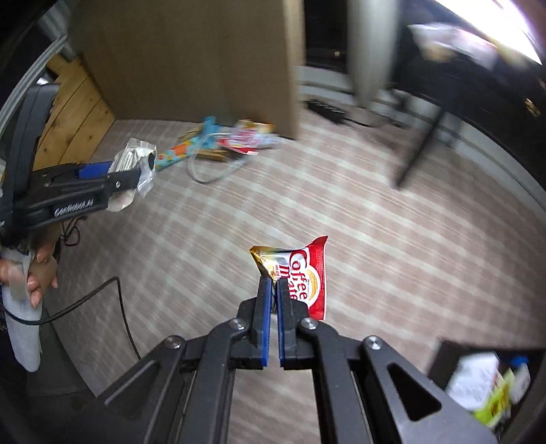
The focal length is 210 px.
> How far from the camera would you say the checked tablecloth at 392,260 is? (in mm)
It's 192 mm away.
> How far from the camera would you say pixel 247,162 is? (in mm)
It's 260 mm away.
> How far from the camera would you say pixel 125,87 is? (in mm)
It's 271 mm away.
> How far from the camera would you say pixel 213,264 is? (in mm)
It's 229 mm away.
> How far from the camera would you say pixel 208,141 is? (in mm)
It's 279 mm away.
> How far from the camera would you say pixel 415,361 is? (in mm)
It's 154 mm away.
